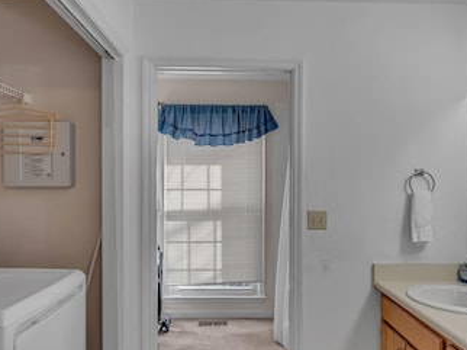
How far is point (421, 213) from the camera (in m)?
2.34
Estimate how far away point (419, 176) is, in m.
2.42
